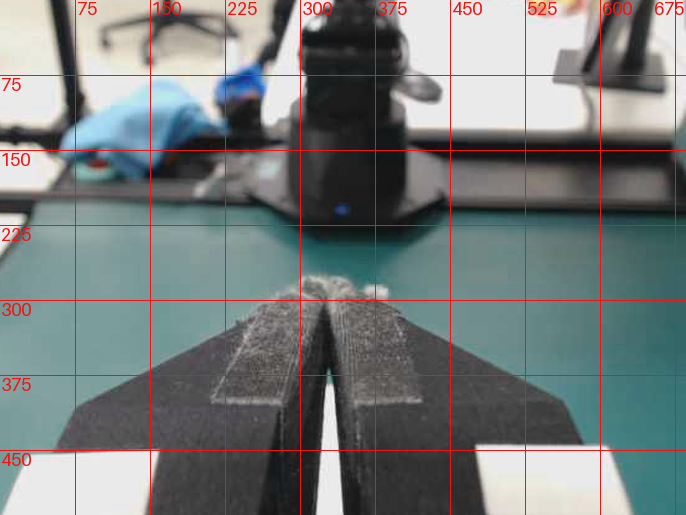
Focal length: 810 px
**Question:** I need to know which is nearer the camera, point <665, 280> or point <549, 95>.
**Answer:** point <665, 280>

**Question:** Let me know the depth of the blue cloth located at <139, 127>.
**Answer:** 83.0 centimetres

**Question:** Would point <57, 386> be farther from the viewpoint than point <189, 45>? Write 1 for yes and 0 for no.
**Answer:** 0

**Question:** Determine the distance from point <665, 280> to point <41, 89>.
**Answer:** 281.7 centimetres

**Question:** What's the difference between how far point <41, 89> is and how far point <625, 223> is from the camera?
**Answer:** 225.2 centimetres

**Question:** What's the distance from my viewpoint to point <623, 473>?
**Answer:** 50.2 centimetres

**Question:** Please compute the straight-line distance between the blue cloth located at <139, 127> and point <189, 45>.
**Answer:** 289.4 centimetres

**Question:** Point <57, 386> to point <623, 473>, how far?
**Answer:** 38.5 centimetres

